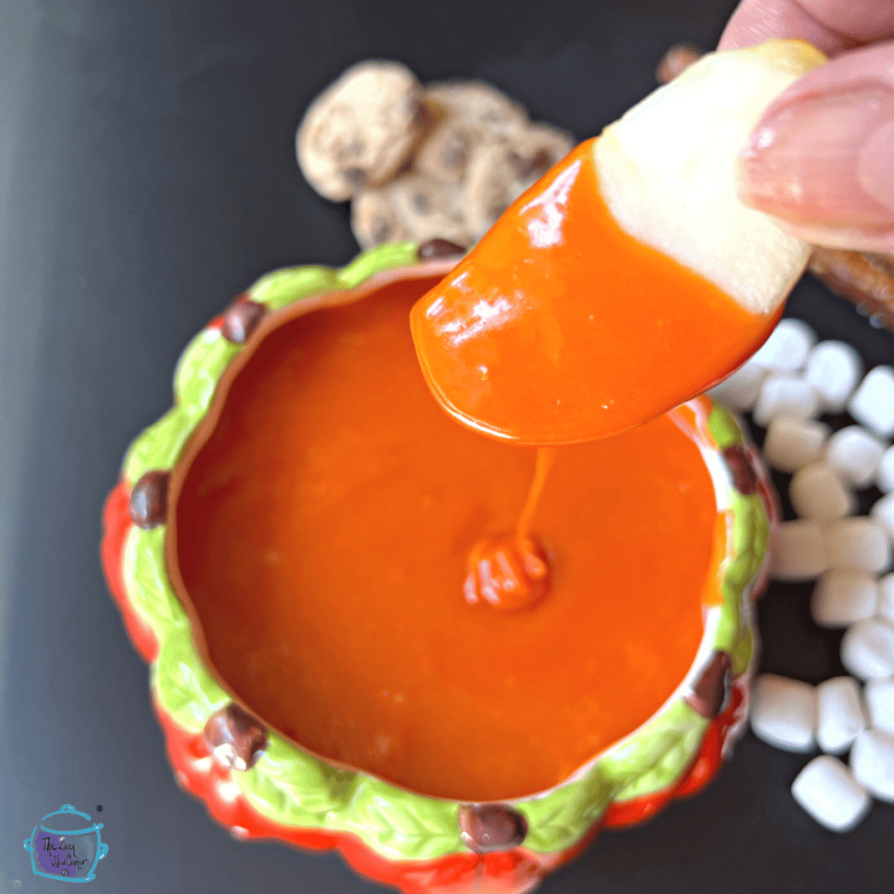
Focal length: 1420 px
The orange dip in bowl is roughly 8.7 cm across.
Based on the photo, the length of the apple slice @ (622, 269) is estimated at 6.7 cm.
The width of the green scalloped bowl rim is 9.3 cm.
The width of the apple slice @ (622, 269) is 3.6 cm.
The camera sees the mini marshmallow @ (784, 712) at a depth of 25.0 cm.
The mini marshmallow @ (784, 712) measures 1.3 cm across.
